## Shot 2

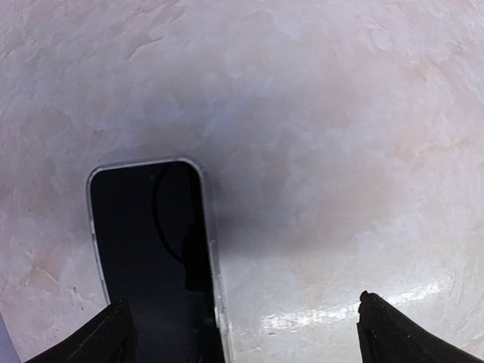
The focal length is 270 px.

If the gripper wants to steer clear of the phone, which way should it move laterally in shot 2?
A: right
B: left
A
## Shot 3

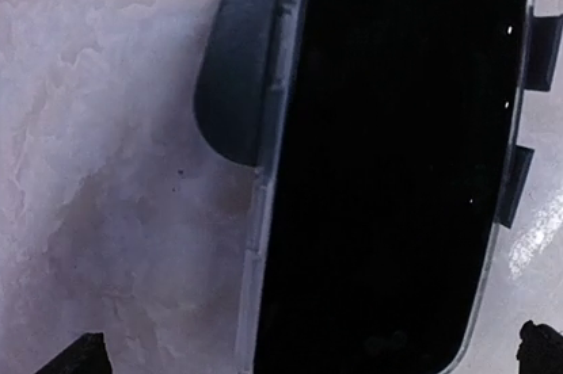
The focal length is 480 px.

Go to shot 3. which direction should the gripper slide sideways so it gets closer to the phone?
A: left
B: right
B
